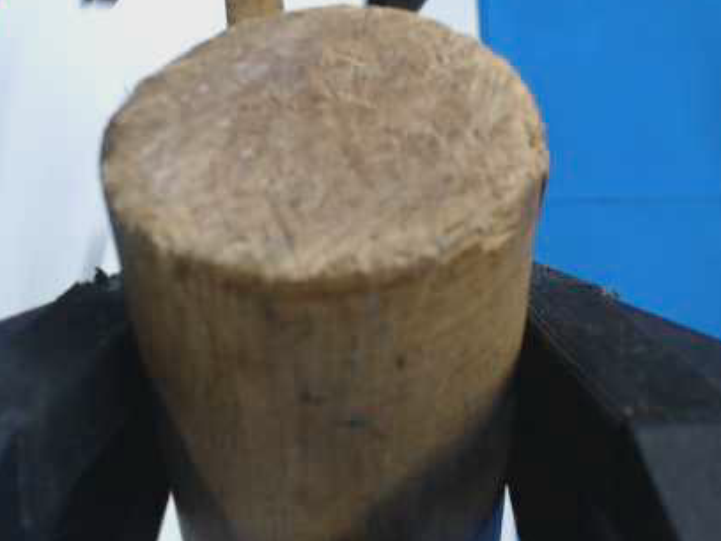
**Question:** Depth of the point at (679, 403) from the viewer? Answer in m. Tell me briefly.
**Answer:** The point at (679, 403) sits 0.098 meters from the camera.

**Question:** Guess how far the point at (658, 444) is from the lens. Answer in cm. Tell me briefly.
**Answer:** The point at (658, 444) sits 9.1 centimeters from the camera.

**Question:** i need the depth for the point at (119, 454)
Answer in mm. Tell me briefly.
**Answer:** The distance from the camera to the point at (119, 454) is 133 millimeters.

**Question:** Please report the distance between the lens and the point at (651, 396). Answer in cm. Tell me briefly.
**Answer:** The camera is separated from the point at (651, 396) by 10.0 centimeters.

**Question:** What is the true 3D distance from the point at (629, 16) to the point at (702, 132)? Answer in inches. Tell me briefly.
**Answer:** Measured point to point, the point at (629, 16) and the point at (702, 132) are 3.0 inches apart.

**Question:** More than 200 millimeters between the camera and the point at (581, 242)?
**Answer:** yes

